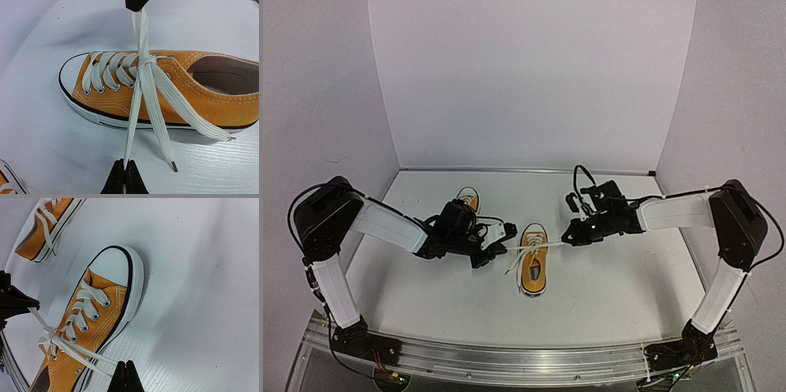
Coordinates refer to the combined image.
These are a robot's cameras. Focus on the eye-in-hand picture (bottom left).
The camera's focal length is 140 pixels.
| camera range gap the spot at pixel (x=76, y=223) over the orange shoe seen at (x=113, y=293) | 11.8 centimetres |
| the spot at pixel (x=165, y=377) depth (from camera) | 14.0 centimetres |
| the spot at pixel (x=134, y=295) depth value | 14.5 centimetres |
